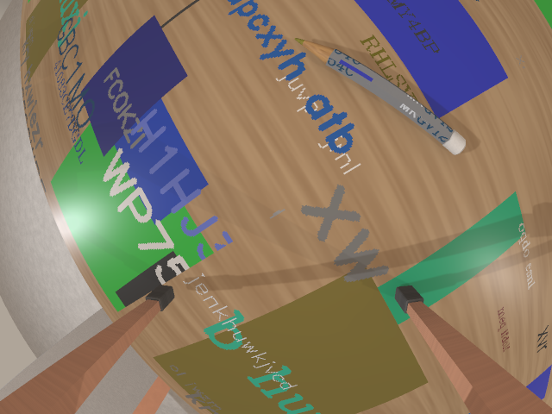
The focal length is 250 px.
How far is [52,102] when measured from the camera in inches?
4.69

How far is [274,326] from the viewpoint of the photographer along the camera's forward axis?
11.8cm

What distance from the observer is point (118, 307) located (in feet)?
0.443

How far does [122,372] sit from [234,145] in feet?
5.406

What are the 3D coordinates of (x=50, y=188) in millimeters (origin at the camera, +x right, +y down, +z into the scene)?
(-165, -13, 130)

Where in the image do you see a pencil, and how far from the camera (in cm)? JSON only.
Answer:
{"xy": [388, 94], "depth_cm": 8.4}

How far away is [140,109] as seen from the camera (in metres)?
0.109

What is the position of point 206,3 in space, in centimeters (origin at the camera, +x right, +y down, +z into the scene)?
(-3.8, -10.2, 9.5)

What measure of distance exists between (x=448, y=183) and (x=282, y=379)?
0.140 meters

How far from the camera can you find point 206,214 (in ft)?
0.369

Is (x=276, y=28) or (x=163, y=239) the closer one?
(x=276, y=28)

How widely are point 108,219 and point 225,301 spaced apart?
0.271 ft

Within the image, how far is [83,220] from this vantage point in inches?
5.02

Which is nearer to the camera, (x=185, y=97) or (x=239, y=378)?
(x=185, y=97)

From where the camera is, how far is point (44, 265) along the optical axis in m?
1.411

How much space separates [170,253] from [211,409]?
0.130 meters

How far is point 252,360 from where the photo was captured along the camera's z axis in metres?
0.125

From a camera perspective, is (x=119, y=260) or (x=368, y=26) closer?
(x=368, y=26)
